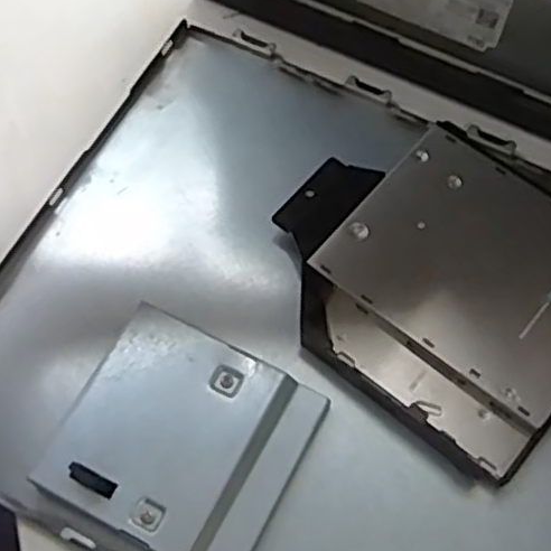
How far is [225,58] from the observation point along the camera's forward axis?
42.4cm

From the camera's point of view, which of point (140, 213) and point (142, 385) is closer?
point (142, 385)

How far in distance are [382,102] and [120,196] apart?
0.15 metres

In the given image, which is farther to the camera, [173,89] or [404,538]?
[173,89]

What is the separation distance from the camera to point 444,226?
14.12 inches

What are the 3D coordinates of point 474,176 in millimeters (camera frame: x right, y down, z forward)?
(97, -48, 370)

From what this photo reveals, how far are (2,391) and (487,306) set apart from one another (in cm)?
28.9

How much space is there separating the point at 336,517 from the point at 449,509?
49 mm

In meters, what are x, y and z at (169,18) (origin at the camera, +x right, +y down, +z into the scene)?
(-0.059, -0.142, 0.430)

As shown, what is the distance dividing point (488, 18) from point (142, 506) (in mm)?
282

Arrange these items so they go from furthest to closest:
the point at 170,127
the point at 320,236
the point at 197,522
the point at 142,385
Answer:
1. the point at 170,127
2. the point at 320,236
3. the point at 142,385
4. the point at 197,522

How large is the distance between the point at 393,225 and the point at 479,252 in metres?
0.04

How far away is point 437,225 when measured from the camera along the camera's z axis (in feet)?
1.18

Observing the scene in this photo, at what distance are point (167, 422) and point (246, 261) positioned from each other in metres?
0.10

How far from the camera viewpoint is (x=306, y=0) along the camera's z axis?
41.8 centimetres

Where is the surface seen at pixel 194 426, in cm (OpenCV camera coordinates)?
(-3.5, 6.5, 31.4)

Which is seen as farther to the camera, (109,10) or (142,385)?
(109,10)

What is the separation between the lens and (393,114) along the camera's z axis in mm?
407

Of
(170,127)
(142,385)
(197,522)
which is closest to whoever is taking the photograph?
(197,522)

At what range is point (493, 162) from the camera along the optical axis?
0.38 metres

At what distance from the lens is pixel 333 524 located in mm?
312

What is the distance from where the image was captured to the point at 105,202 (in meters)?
0.39

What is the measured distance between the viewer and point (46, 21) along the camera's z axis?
44.0 centimetres
